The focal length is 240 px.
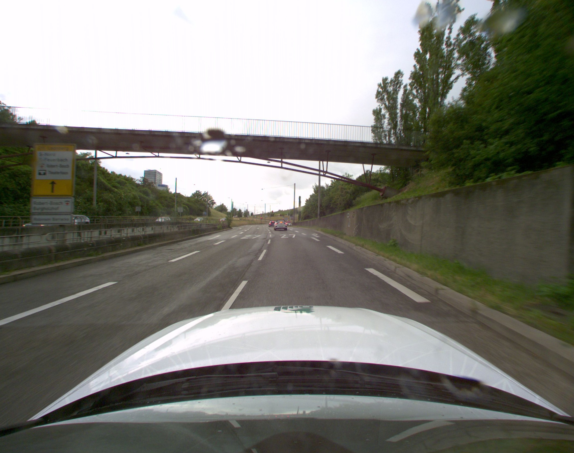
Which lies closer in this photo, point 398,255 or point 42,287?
point 42,287

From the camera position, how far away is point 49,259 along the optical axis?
27.6ft

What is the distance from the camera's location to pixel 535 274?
4150 millimetres

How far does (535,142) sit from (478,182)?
1864 millimetres

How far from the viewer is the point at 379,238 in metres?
12.1

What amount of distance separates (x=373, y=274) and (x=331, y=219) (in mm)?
21086

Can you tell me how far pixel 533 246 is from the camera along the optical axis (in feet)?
13.8

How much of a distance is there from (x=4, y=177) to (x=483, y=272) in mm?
37182

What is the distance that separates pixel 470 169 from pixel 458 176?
2.21m

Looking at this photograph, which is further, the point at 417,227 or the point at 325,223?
the point at 325,223

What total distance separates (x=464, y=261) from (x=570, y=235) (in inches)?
93.2

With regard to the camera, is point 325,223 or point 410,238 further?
point 325,223

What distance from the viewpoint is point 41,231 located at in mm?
17268

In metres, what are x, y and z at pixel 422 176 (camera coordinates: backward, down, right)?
(-16.22, -3.38, 9.29)

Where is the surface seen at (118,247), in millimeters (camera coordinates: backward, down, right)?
(-11675, 977, -8046)

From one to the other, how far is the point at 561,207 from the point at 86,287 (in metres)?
9.52

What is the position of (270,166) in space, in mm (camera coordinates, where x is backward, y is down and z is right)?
(-19647, -4926, -1325)

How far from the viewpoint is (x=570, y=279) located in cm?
358

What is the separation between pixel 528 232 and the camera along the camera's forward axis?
4298 millimetres

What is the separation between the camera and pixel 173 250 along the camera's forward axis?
12.2 meters

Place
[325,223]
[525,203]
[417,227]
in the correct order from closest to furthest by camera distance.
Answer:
[525,203]
[417,227]
[325,223]

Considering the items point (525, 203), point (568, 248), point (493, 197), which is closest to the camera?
point (568, 248)

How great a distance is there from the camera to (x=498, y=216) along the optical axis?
5021mm
